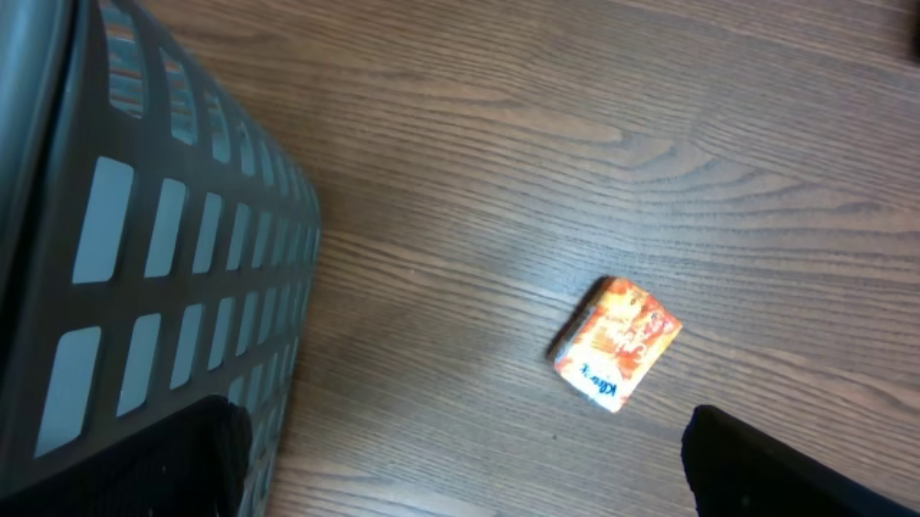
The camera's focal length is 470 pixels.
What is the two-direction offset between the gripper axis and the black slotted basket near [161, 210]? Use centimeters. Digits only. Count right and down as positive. (-7.7, -3.1)
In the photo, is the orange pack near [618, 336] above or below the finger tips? above
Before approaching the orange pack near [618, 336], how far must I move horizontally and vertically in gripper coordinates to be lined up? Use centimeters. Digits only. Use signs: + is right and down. (10.2, 10.6)
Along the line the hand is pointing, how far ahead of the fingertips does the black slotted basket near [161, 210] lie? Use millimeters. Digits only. 42
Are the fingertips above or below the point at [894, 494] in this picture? above
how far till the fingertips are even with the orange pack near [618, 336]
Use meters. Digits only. 0.180
